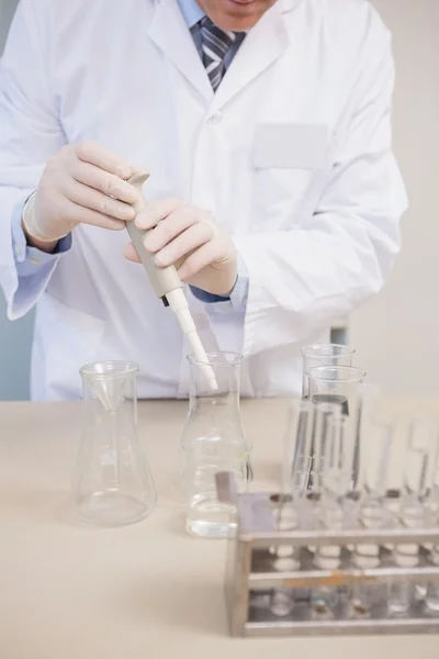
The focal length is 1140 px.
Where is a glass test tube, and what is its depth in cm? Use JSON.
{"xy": [334, 504], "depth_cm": 89.8}
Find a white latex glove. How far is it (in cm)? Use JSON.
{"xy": [79, 193], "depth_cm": 123.3}
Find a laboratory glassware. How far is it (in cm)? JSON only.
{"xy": [372, 505], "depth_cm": 90.1}
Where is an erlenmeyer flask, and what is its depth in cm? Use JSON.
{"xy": [213, 445], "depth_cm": 109.4}
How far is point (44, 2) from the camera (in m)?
1.437
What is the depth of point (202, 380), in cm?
108.7
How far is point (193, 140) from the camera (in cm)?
140.7
